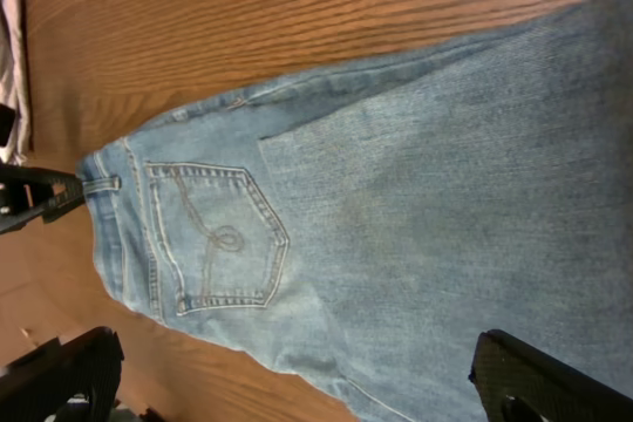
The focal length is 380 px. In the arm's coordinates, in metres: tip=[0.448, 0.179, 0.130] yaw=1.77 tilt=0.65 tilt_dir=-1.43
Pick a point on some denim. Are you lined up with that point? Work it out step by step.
Denim: pixel (374, 209)
Where the gripper would land if lowered straight down: (458, 196)
Error right in the image ≈ -0.047 m
Error up in the image ≈ -0.019 m
Image right, in the arm's axes = (cos(yaw), sin(yaw)) = (cos(1.77), sin(1.77)) = (-0.198, 0.980)
Image up, in the arm's axes = (-sin(yaw), cos(yaw)) = (-0.980, -0.198)
Move = error right × image right + error up × image up = -0.047 × (-0.198, 0.980) + (-0.019) × (-0.980, -0.198) = (0.028, -0.042) m
Goal = tip + move = (0.448, 0.179) + (0.028, -0.042) = (0.476, 0.137) m
Length of the move = √(0.028² + (-0.042)²) = 0.050 m
Lined up (within 0.02 m)? 0.050 ≥ 0.02, so no
